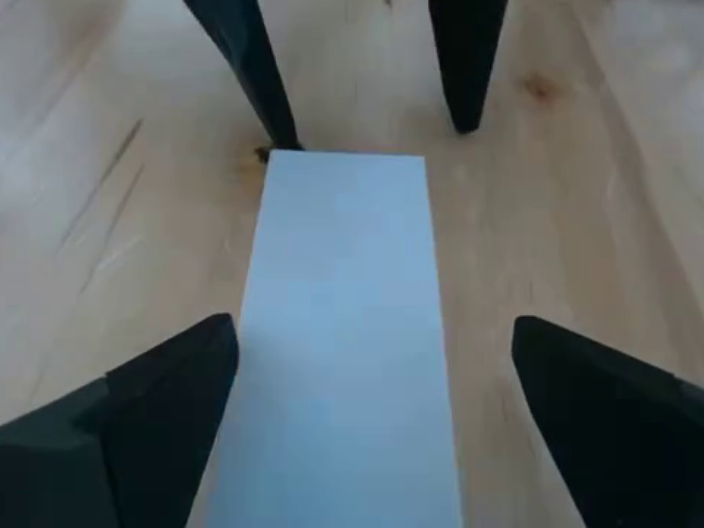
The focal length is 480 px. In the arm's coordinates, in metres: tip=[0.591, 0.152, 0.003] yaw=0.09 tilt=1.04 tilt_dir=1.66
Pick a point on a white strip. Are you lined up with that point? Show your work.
White strip: pixel (332, 459)
Spot straight below the gripper: (376, 367)
Offset right in the picture ≈ -0.011 m
Offset up in the picture ≈ -0.022 m
Picture right, in the arm's axes = (cos(yaw), sin(yaw)) = (cos(0.09), sin(0.09)) = (0.996, 0.090)
Picture up, in the arm's axes = (-sin(yaw), cos(yaw)) = (-0.090, 0.996)
Move = offset right × picture right + offset up × picture up = -0.011 × (0.996, 0.090) + (-0.022) × (-0.090, 0.996) = (-0.009, -0.023) m
New position = tip + move = (0.591, 0.152) + (-0.009, -0.023) = (0.582, 0.129) m
Length of the move = √((-0.009)² + (-0.023)²) = 0.025 m
Lined up (within 0.02 m)? 0.025 ≥ 0.02, so no
